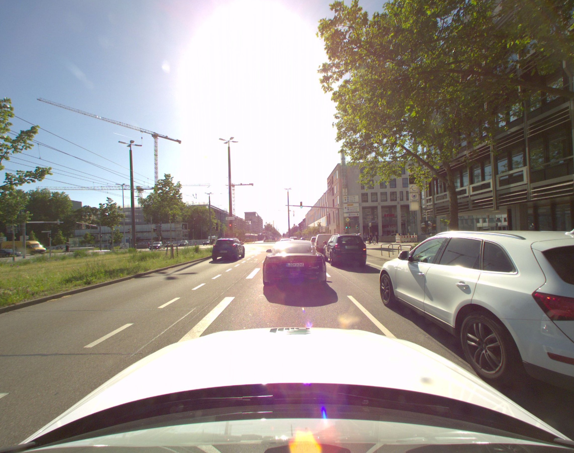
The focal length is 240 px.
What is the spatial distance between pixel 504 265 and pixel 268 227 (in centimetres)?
7141

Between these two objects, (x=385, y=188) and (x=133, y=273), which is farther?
(x=385, y=188)

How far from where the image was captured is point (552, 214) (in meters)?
18.3

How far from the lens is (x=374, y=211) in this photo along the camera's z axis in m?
69.5

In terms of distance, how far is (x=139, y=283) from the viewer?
855cm

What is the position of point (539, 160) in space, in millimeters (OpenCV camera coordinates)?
(17433, -4488, 17140)

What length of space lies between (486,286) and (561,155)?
23.0 meters

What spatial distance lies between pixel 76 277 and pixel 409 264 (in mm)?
10943

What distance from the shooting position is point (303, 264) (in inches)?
275

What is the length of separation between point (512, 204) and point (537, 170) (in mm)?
3107

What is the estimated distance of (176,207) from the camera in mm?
16776

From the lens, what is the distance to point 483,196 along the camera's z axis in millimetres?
19590

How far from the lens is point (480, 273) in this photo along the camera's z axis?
9.23 feet

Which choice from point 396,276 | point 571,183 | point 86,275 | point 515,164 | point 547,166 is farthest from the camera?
point 515,164

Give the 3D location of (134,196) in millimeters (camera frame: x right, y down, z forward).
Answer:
(-20082, -3810, 32152)

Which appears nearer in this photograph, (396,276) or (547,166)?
(396,276)

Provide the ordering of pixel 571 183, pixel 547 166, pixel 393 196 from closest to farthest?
pixel 571 183 → pixel 547 166 → pixel 393 196

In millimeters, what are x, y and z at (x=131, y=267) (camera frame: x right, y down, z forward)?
(-8076, 2122, 12552)

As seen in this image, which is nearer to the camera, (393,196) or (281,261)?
(281,261)

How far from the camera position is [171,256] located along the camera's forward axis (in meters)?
16.9

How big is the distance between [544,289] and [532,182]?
64.1 feet

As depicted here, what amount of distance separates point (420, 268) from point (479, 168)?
23435 mm

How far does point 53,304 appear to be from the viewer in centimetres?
577
